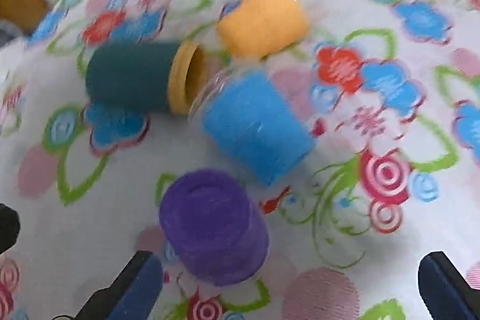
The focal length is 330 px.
- Length of the blue cup at (239,111) in centimeters? Digits only.
= 8.5
- Looking at the blue cup at (239,111), how wide is it in centimeters? Digits only.
= 6.0
- Hey, which is nearer the camera, the blue cup at (239,111) or the purple plastic cup at (212,225)?
= purple plastic cup
